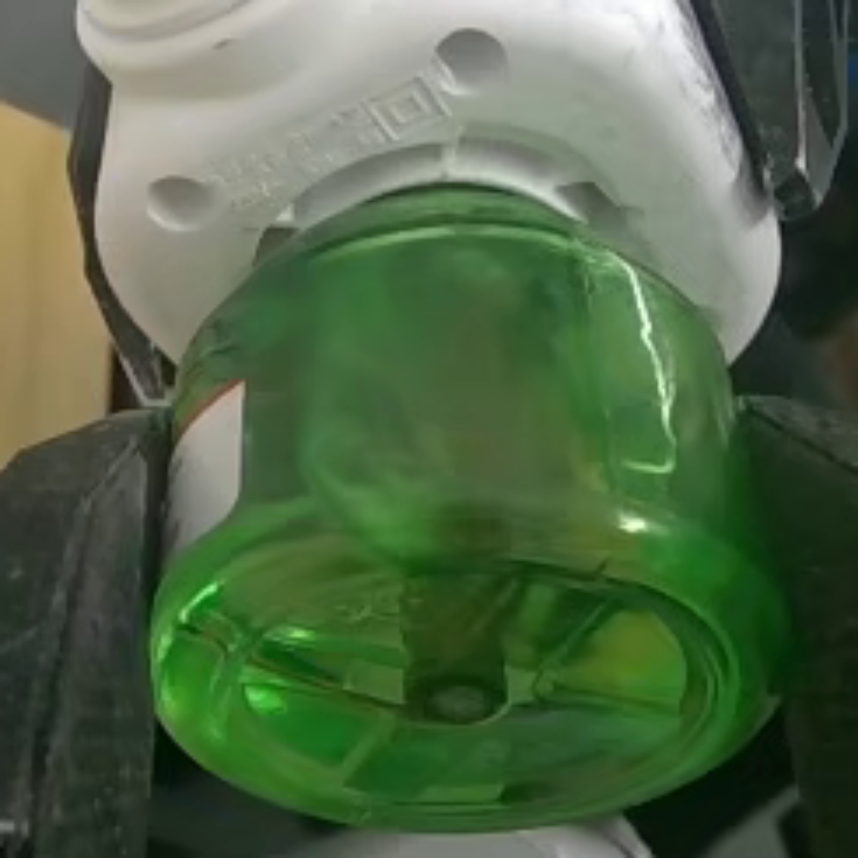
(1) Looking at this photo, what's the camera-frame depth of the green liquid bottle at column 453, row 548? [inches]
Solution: about 3.2 in
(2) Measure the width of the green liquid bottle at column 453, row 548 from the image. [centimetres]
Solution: about 3.6 cm
